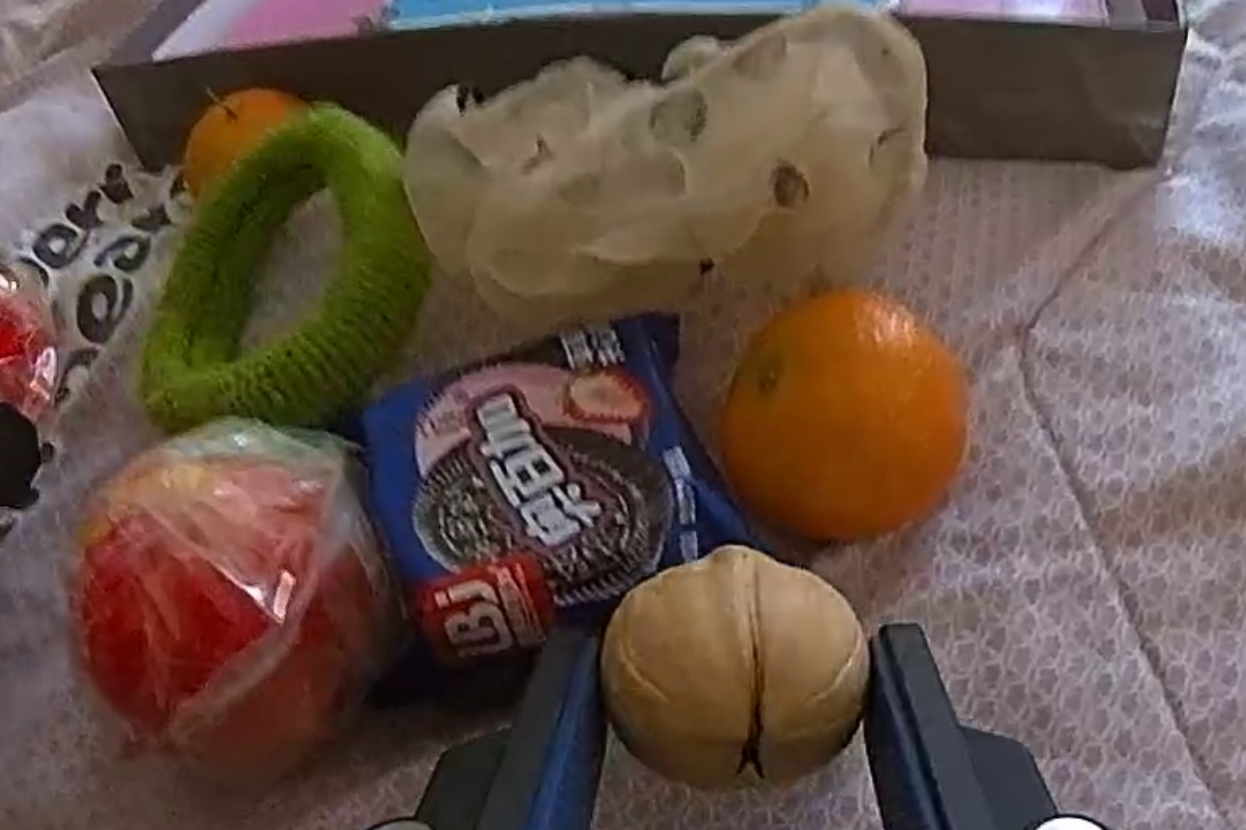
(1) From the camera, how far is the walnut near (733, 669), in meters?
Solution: Approx. 0.103 m
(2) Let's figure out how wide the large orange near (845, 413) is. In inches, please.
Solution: Approx. 1.5 in
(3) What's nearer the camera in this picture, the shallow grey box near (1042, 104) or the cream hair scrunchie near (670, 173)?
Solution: The cream hair scrunchie
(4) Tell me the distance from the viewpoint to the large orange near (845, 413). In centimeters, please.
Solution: Approx. 14.9 cm
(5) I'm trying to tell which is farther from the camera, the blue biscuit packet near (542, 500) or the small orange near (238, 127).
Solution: The small orange
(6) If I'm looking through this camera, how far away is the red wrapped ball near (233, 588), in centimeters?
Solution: Approx. 11.0 cm
